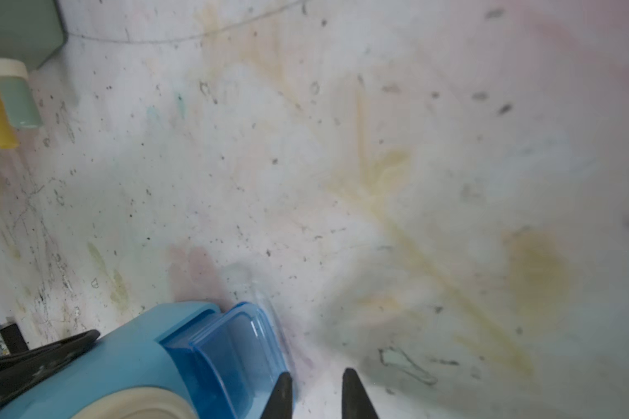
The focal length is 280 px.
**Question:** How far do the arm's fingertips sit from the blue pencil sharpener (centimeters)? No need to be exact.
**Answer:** 5

